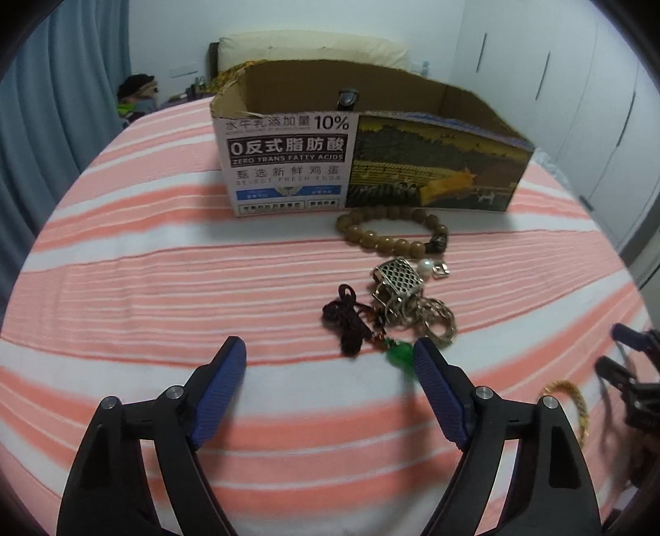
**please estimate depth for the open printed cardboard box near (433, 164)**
0.170 metres

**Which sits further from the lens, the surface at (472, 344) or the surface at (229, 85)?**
the surface at (229, 85)

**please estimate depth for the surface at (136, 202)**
0.191 metres

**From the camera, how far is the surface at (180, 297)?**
0.137 metres

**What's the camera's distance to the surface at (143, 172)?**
0.226 metres

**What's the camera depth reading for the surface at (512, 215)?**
0.224 metres

